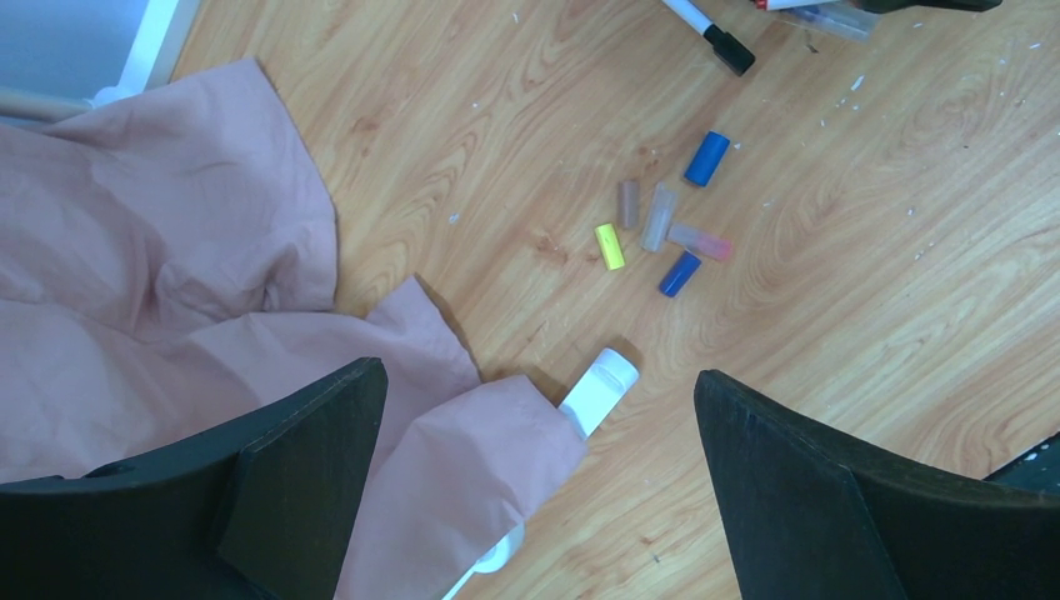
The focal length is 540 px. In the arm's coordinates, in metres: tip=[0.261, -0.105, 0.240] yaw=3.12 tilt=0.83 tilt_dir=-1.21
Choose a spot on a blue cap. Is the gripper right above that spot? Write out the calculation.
Blue cap: at (686, 265)
Spot straight below the gripper: (669, 298)
Offset right in the image ≈ 0.011 m
Offset up in the image ≈ 0.022 m
Image right, in the arm's axes = (cos(yaw), sin(yaw)) = (cos(3.12), sin(3.12)) = (-1.000, 0.022)
Image up, in the arm's axes = (-sin(yaw), cos(yaw)) = (-0.022, -1.000)
Move = offset right × image right + offset up × image up = 0.011 × (-1.000, 0.022) + 0.022 × (-0.022, -1.000) = (-0.011, -0.022) m
Goal = tip + move = (0.261, -0.105) + (-0.011, -0.022) = (0.250, -0.127) m
Distance to move = √((-0.011)² + (-0.022)²) = 0.025 m
Lined up (within 0.02 m)? 0.025 ≥ 0.02, so no
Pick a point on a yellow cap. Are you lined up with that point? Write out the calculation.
Yellow cap: at (605, 231)
Spot straight below the gripper: (669, 298)
Offset right in the image ≈ -0.043 m
Offset up in the image ≈ 0.043 m
Image right, in the arm's axes = (cos(yaw), sin(yaw)) = (cos(3.12), sin(3.12)) = (-1.000, 0.022)
Image up, in the arm's axes = (-sin(yaw), cos(yaw)) = (-0.022, -1.000)
Move = offset right × image right + offset up × image up = -0.043 × (-1.000, 0.022) + 0.043 × (-0.022, -1.000) = (0.042, -0.044) m
Goal = tip + move = (0.261, -0.105) + (0.042, -0.044) = (0.303, -0.149) m
Distance to move = √(0.042² + (-0.044)²) = 0.061 m
Lined up (within 0.02 m)? 0.061 ≥ 0.02, so no
